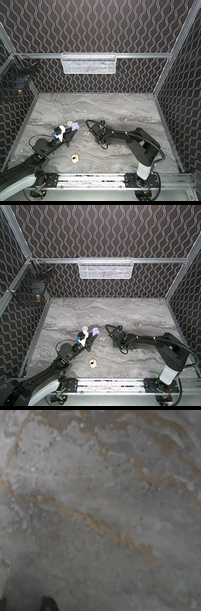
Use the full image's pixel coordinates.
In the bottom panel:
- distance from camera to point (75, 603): 4.1in
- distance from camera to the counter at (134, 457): 4.3in
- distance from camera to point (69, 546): 4.0in
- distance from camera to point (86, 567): 4.2in
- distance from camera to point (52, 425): 3.8in
